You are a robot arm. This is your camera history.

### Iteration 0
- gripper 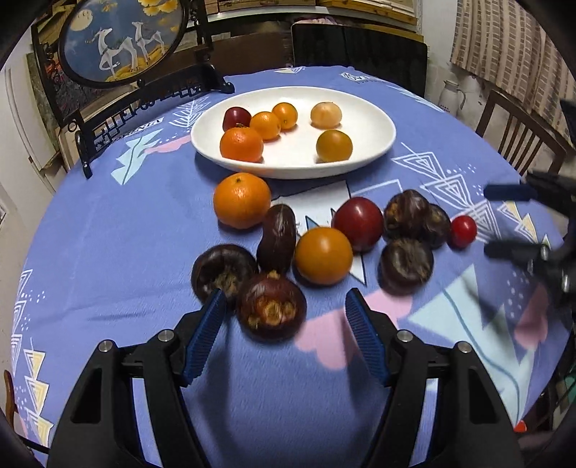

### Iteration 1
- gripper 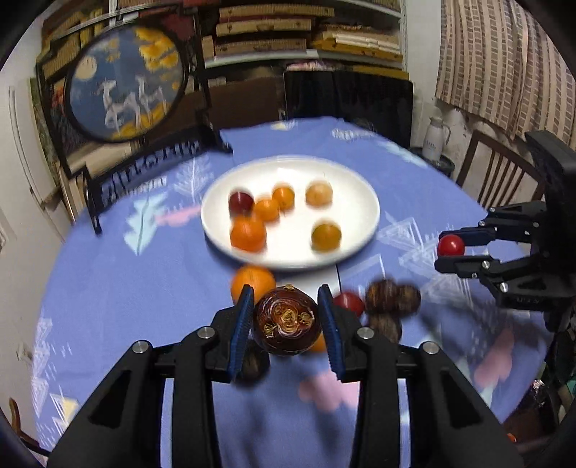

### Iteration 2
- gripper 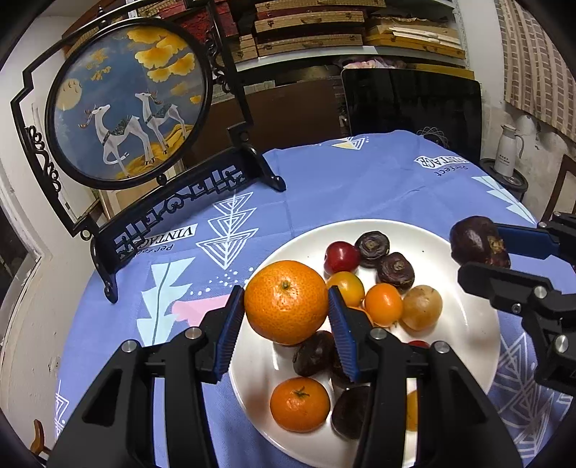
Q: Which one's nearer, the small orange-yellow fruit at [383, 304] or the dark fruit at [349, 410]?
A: The dark fruit
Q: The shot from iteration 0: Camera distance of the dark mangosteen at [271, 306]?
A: 11.5 cm
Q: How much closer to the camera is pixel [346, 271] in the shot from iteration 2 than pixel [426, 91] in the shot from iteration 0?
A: 88.4 cm
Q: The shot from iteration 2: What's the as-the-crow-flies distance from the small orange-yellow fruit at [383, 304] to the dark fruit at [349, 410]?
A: 9.3 cm
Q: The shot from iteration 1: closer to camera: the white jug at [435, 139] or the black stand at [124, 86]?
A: The black stand
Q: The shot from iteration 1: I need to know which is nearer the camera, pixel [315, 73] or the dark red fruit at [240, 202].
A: The dark red fruit at [240, 202]
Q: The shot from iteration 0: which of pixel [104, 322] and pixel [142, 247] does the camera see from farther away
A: Pixel [142, 247]
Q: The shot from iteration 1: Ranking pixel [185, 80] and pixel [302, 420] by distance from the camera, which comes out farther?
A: Pixel [185, 80]
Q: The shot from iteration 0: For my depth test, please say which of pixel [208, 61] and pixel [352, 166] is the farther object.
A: Pixel [208, 61]
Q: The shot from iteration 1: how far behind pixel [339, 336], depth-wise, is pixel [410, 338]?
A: 10.3 cm
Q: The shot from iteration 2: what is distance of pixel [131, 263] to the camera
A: 34.4 cm
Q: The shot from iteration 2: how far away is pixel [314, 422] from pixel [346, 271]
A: 14.4 cm
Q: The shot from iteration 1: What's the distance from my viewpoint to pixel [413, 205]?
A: 33.6 cm
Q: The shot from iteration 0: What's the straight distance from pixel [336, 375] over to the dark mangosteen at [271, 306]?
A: 5.8 cm
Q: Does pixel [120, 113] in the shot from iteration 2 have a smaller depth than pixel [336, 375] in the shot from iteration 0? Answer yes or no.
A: No
